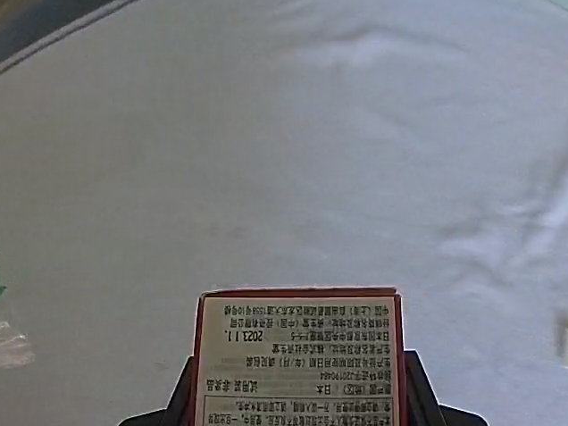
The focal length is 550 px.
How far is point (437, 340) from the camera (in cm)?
25.7
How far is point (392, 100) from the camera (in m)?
0.350
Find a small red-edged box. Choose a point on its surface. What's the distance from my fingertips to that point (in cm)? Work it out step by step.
Where the fingertips would meet: pixel (305, 391), depth ~ 12.9 cm
Small red-edged box: pixel (296, 410), depth ~ 9.5 cm
Ahead = object depth - fingertip depth = 9.5 - 12.9 = -3.4 cm
Right of the fingertips ~ -0.2 cm
Down from the fingertips ~ -0.6 cm
Distance = sqrt(ahead**2 + right**2 + down**2) = sqrt((-3.4)**2 + (-0.2)**2 + (-0.6)**2) = 3.5 cm
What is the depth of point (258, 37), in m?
0.399
